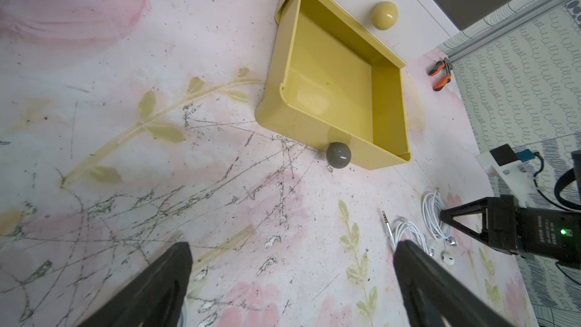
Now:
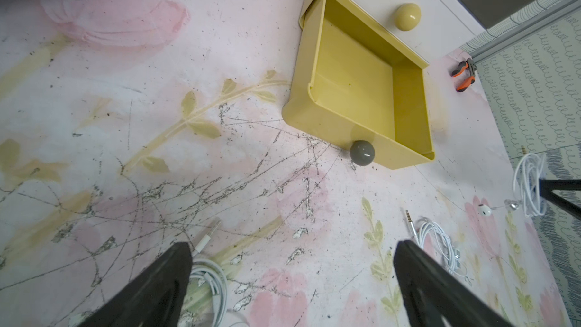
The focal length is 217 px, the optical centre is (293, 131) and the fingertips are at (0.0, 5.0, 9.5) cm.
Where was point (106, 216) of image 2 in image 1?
[41, 237]
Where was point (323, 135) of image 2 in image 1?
[298, 137]
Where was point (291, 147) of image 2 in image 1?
[264, 150]
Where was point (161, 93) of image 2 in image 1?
[114, 93]
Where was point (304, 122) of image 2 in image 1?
[279, 124]
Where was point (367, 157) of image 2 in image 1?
[343, 160]
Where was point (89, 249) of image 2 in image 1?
[17, 277]
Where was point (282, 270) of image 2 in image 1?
[252, 283]
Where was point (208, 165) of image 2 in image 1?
[170, 173]
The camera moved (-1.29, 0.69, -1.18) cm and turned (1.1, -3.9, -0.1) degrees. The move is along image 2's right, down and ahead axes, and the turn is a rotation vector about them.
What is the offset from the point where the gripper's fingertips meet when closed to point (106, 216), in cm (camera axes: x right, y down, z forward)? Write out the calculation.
Match in image 1: (41, 237)
Lens distortion: small
Without the rotation = (41, 237) rotated by (-1.1, 3.9, 0.1) degrees = (71, 234)
Disparity in x = 71 - 106 = -35 px
Pixels from centre = 71 - 293 = -222 px
Depth = (focal length * move right - pixels from centre * move ahead) / disparity = (217 * (-1.29) - (-222) * (-1.18)) / (-35) = (-279.93 - 261.96) / (-35) = -541.89 / (-35) = 15.5 cm
Right of the camera: about -13.3 cm
Down from the camera: about 5.7 cm
From the fingertips = (right, down, depth) - fingertips = (-13.3, 5.7, 15.5) - (0.0, 5.0, 9.5) = (-13.3, 0.7, 6.0) cm
Would closing now pinch that exact spot? no
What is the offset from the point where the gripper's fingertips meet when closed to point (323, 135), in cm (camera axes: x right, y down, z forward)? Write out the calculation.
Match in image 1: (298, 137)
Lens distortion: small
Without the rotation = (298, 137) rotated by (-1.1, 3.9, 0.1) degrees = (313, 141)
Disparity in x = 313 - 323 = -10 px
Pixels from centre = 313 - 293 = 20 px
Depth = (focal length * move right - pixels from centre * move ahead) / disparity = (217 * (-1.29) - 20 * (-1.18)) / (-10) = (-279.93 - (-23.6)) / (-10) = -256.33 / (-10) = 25.6 cm
Right of the camera = (x - centre x) * depth / focal length = (323 - 293) * 25.6 / 217 = 3.5 cm
Down from the camera = (y - centre y) * depth / focal length = (135 - 131) * 25.6 / 217 = 0.5 cm
From the fingertips = (right, down, depth) - fingertips = (3.5, 0.5, 25.6) - (0.0, 5.0, 9.5) = (3.5, -4.5, 16.1) cm
Would closing now pinch that exact spot? no
